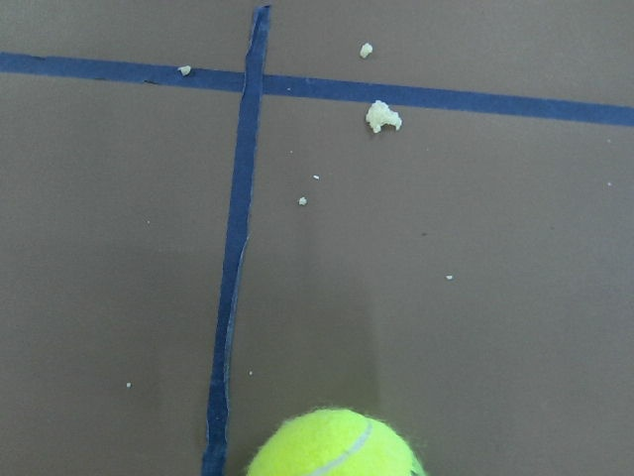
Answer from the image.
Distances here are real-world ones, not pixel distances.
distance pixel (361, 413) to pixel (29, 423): 14.5cm
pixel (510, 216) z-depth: 21.5cm
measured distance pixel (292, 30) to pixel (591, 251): 17.7cm
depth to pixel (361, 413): 20.3cm
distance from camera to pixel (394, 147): 21.8cm
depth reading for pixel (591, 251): 21.4cm
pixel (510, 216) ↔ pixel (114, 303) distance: 18.6cm
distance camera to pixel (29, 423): 19.9cm
